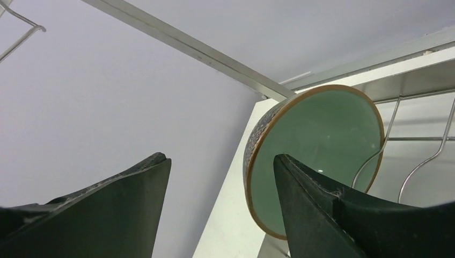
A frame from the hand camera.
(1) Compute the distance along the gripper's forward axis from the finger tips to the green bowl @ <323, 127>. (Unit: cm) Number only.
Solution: 4.1
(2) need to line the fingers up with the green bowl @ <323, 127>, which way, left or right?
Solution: right
